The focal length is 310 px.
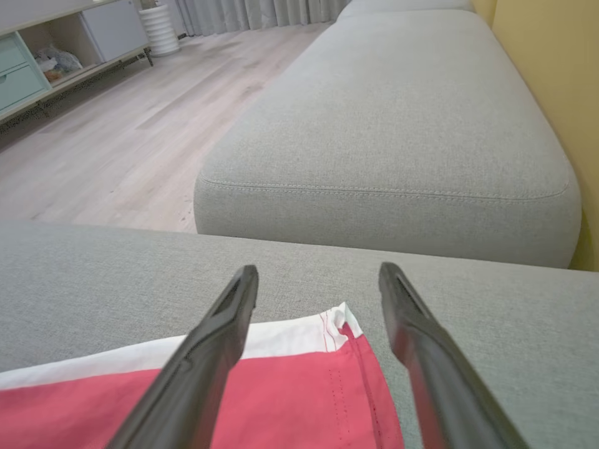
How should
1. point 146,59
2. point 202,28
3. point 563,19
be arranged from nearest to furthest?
point 563,19, point 146,59, point 202,28

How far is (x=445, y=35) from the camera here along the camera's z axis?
0.794 meters

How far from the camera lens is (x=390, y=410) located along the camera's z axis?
15.4 centimetres

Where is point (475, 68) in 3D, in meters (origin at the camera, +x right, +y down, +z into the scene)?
(0.347, -0.308, 0.605)

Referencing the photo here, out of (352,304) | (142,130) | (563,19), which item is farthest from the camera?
(142,130)

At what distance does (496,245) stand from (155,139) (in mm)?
1547

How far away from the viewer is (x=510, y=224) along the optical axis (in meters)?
0.357

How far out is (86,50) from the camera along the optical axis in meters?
2.237

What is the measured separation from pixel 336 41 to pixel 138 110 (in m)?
1.466

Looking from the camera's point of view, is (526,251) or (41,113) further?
(41,113)

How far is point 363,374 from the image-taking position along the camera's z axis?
16.7 cm

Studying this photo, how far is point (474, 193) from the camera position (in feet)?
1.195

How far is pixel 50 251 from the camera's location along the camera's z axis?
1.111 feet

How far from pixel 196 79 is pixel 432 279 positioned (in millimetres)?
2346

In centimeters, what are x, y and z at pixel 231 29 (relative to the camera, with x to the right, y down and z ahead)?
(-70.3, -203.3, 337.2)

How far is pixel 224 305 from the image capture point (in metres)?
0.091

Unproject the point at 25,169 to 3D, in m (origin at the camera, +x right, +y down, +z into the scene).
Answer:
(-1.308, -0.263, 1.503)

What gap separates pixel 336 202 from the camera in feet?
1.360

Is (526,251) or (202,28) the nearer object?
(526,251)

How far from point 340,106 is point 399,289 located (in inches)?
19.34

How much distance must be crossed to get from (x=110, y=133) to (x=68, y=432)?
184.9cm

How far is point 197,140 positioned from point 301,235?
117.4 cm

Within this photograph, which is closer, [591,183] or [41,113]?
[591,183]
